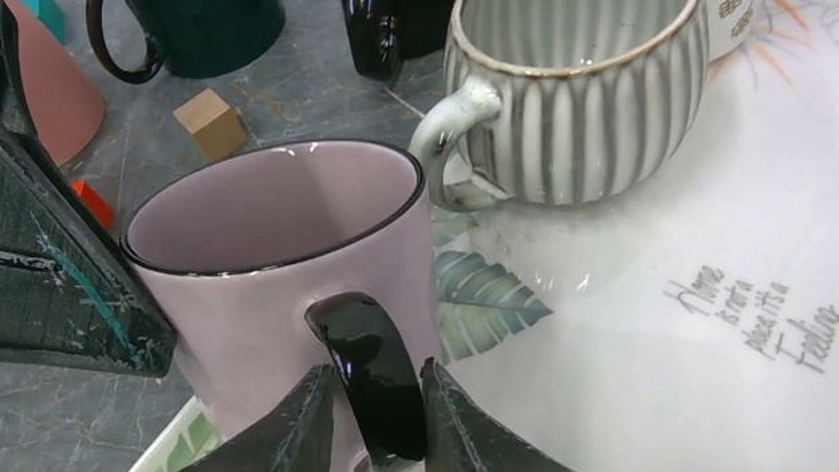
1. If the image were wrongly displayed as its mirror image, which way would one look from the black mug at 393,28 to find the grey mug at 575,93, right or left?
left
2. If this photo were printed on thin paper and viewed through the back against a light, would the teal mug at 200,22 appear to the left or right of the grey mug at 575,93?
right
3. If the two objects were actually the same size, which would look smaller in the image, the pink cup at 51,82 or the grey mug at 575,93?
the pink cup
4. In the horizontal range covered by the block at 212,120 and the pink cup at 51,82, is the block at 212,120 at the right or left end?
right
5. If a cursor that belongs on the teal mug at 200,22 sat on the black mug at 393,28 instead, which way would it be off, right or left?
right
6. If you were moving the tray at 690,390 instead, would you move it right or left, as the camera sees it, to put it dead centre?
left
